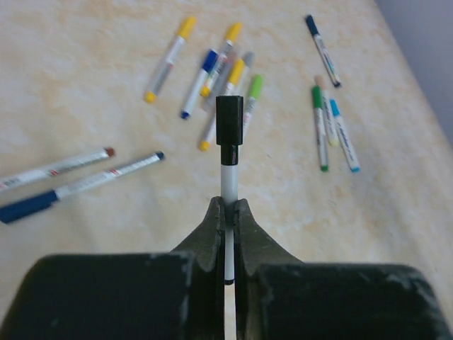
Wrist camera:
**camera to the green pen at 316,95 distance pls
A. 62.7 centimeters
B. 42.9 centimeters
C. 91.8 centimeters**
B.

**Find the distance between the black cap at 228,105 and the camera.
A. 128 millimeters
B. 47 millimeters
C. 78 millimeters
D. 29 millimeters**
A.

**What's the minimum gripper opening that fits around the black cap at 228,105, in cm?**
1.3 centimeters.

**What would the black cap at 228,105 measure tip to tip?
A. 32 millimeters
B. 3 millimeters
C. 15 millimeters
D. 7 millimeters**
A.

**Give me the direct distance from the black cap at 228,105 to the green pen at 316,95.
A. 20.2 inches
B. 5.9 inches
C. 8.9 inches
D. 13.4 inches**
D.

